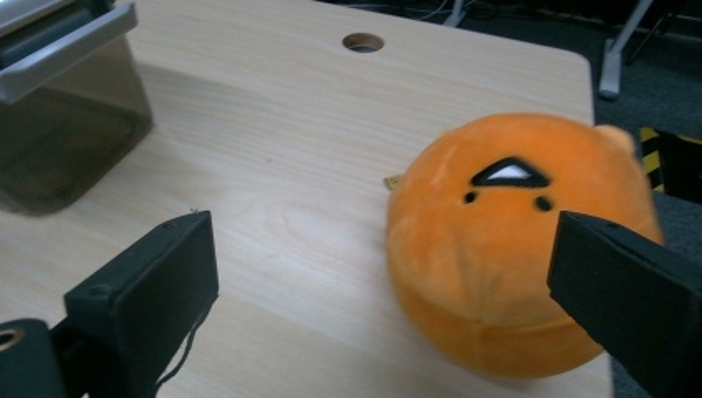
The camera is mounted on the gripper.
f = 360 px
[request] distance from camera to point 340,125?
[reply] Close to 32.6 centimeters.
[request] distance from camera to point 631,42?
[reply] Close to 174.4 centimeters.
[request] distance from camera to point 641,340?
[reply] Close to 6.6 centimeters.
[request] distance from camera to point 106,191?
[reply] Close to 26.9 centimeters.
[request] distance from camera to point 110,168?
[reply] Close to 28.1 centimeters.
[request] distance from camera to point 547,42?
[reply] Close to 174.8 centimeters.
